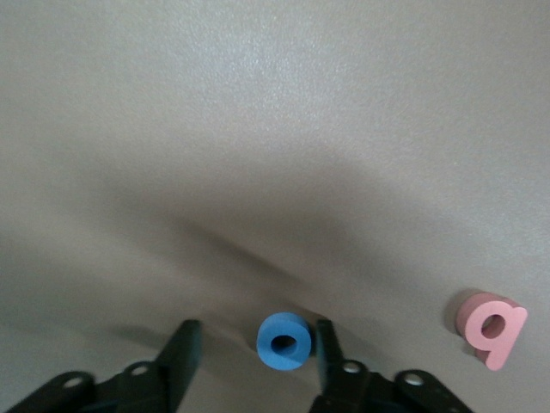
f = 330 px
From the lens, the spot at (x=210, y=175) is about 14.0 centimetres away.
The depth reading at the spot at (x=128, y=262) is 14.8 centimetres.
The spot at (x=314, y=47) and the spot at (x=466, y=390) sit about 17.5 centimetres from each other.
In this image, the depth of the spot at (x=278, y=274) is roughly 15.0 centimetres.
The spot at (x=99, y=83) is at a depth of 13.2 centimetres.
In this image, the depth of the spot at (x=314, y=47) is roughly 13.0 centimetres.
